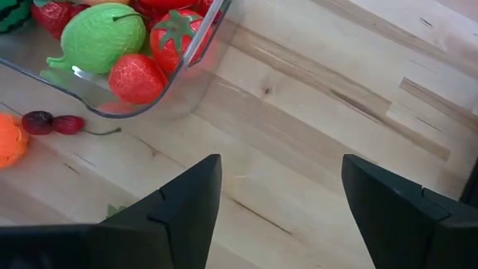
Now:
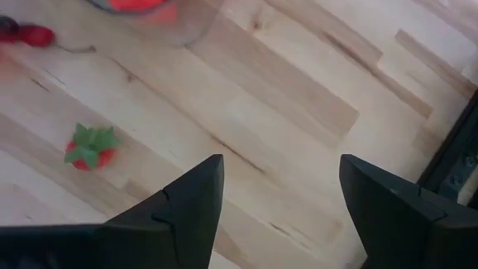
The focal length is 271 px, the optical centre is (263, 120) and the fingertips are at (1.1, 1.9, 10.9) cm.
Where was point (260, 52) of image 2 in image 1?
[274, 115]
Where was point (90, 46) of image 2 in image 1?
[117, 128]
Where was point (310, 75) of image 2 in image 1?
[323, 132]
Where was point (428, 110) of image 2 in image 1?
[446, 152]
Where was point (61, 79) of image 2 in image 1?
[90, 160]
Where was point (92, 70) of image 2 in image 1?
[118, 149]
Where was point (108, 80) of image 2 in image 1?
[133, 157]
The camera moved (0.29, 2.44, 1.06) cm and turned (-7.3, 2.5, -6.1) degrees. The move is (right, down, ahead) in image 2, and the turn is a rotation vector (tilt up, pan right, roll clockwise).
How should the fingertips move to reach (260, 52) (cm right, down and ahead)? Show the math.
Match in image 1: (274, 115)
Lens distortion: small
Corrected for the turn = (274, 115) rotated by (7.3, -2.5, 6.1) degrees = (265, 81)
Parallax in y = 81 - 52 = 29 px
Pixels from centre = 81 - 120 = -39 px
Depth = (focal length * move down - pixels from centre * move ahead) / parallax = (271 * 2.44 - (-39) * 1.06) / 29 = (661.24 - (-41.34)) / 29 = 702.58 / 29 = 24.2 cm
Right of the camera = (x - centre x) * depth / focal length = (260 - 263) * 24.2 / 271 = -0.3 cm
Down from the camera = (y - centre y) * depth / focal length = (52 - 120) * 24.2 / 271 = -6.1 cm
From the fingertips = (right, down, depth) - fingertips = (-0.3, -6.1, 24.2) - (1.1, 1.9, 10.9) = (-1.4, -8.0, 13.3) cm
If I closed now, would that point be between the fingertips? no
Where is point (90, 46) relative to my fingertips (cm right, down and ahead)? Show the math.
Match in image 1: (117, 128)
Lens distortion: small
Corrected for the turn = (117, 128) rotated by (7.3, -2.5, 6.1) degrees = (102, 76)
Parallax in y = 76 - 46 = 30 px
Pixels from centre = 76 - 120 = -44 px
Depth = (focal length * move down - pixels from centre * move ahead) / parallax = (271 * 2.44 - (-44) * 1.06) / 30 = (661.24 - (-46.64)) / 30 = 707.88 / 30 = 23.6 cm
Right of the camera = (x - centre x) * depth / focal length = (90 - 263) * 23.6 / 271 = -15.1 cm
Down from the camera = (y - centre y) * depth / focal length = (46 - 120) * 23.6 / 271 = -6.4 cm
From the fingertips = (right, down, depth) - fingertips = (-15.1, -6.4, 23.6) - (1.1, 1.9, 10.9) = (-16.2, -8.3, 12.7) cm
If I closed now, would that point be between the fingertips? no
